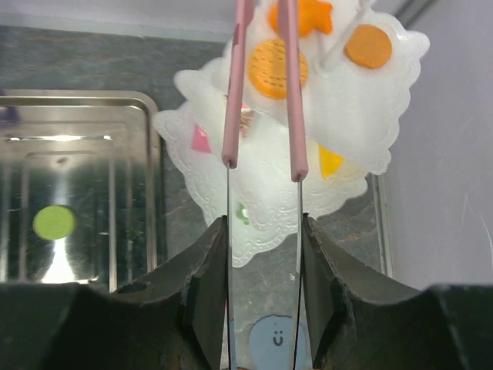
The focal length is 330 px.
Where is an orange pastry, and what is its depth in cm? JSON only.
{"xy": [367, 49], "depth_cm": 28.0}
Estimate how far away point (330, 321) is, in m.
0.072
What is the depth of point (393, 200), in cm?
56.1
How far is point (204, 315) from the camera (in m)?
0.080
